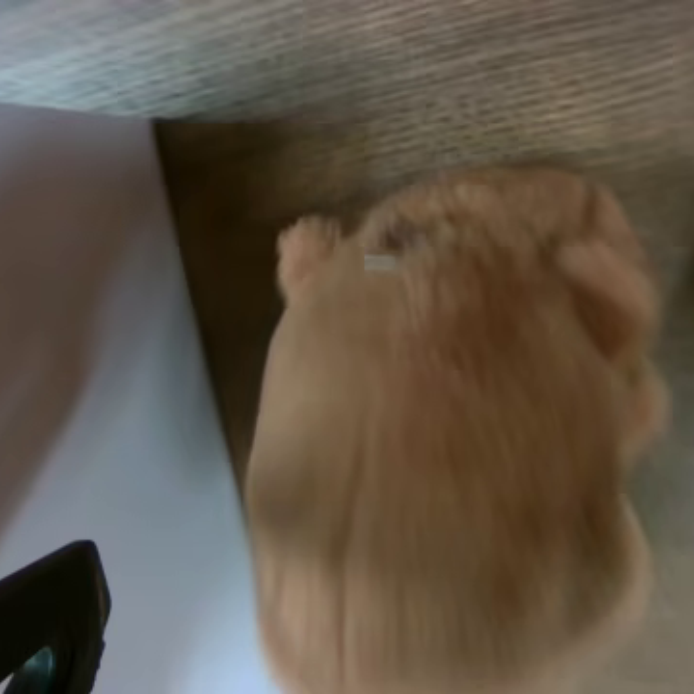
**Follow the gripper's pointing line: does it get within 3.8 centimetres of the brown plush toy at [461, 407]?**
Yes.

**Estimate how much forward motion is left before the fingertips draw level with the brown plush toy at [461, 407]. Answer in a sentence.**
The brown plush toy at [461, 407] lies ahead of the gripper tips, along the gripper axis, by 19 millimetres.

